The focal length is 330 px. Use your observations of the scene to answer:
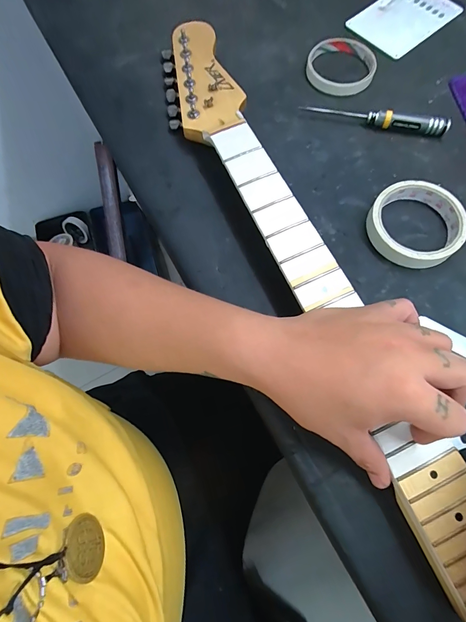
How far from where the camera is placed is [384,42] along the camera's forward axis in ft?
1.410

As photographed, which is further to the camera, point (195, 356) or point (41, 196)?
point (41, 196)

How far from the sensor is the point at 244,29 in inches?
17.21

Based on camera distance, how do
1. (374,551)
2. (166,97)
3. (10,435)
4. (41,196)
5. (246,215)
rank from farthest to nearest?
(41,196) > (166,97) > (246,215) > (374,551) > (10,435)

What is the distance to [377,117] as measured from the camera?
0.378 m

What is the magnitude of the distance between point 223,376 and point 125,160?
292mm

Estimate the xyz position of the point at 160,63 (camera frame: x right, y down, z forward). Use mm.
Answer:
(-96, -324, 427)

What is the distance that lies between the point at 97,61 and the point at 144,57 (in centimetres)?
6.6

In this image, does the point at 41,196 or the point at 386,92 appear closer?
the point at 386,92

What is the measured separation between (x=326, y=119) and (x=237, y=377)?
331 millimetres

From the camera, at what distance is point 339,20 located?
1.466ft

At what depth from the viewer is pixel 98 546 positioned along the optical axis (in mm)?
258

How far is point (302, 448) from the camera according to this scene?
0.281 metres

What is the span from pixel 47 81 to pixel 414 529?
1.041 m

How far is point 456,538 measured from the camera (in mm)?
233

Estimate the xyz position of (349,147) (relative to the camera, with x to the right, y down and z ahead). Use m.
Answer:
(0.135, -0.190, 0.378)

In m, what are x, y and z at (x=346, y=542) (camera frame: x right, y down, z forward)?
(0.090, 0.183, 0.257)

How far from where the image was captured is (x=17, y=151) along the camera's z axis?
1.075 meters

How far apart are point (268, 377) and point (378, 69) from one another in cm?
42.7

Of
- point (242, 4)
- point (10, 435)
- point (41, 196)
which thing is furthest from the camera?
point (41, 196)

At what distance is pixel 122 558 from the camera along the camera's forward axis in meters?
0.269

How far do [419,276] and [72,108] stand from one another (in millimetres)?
925

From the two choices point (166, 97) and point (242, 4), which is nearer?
point (166, 97)
